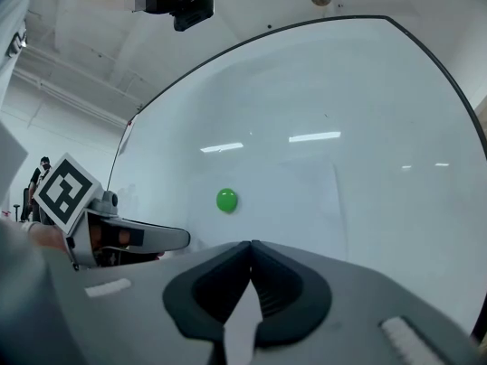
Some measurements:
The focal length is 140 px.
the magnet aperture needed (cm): 2.9
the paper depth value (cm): 13.9
